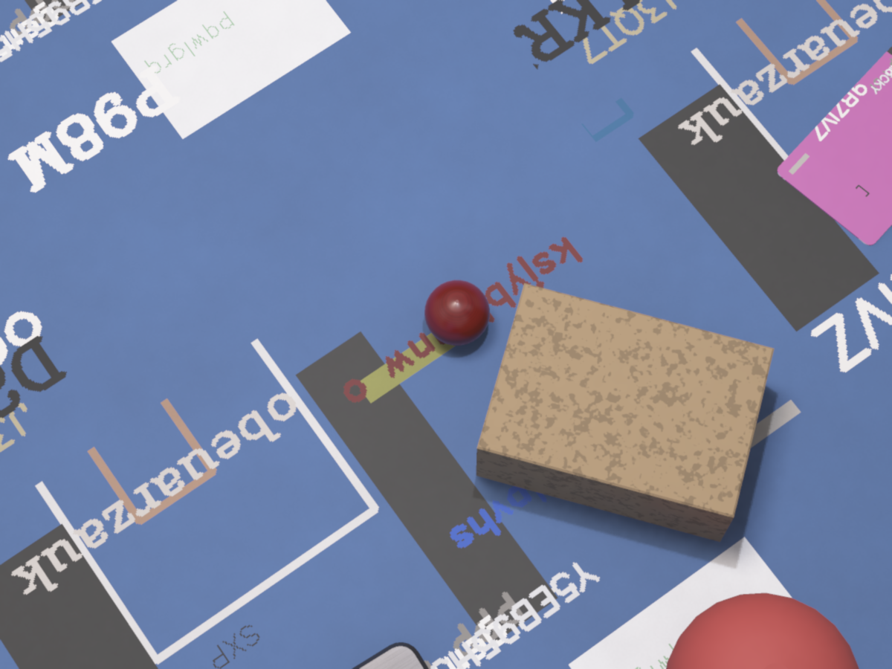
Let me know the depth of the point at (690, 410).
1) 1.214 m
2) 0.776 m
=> 2)
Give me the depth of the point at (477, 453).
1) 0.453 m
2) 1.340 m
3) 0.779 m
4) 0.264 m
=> 3)
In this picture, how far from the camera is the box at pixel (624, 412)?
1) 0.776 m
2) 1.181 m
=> 1)
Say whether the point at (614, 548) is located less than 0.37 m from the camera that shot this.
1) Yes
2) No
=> 2)
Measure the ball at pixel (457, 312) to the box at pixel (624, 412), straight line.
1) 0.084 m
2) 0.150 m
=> 1)
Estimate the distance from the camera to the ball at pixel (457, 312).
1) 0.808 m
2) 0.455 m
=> 1)
